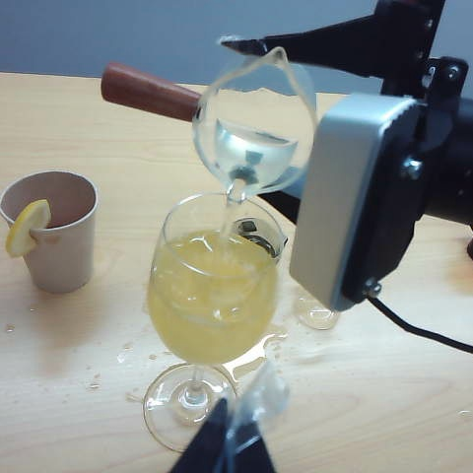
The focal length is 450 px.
**Question:** Determine whether the reddish-brown stub seen at 149,91 or the goblet seen at 213,296 is closer to the gripper's fingertip.
**Answer:** Looks like the goblet.

**Question:** How far do the arm's fingertips sit from the measuring cup seen at 246,119? Round it.
**Answer:** The fingertips are 6 inches from the measuring cup seen at 246,119.

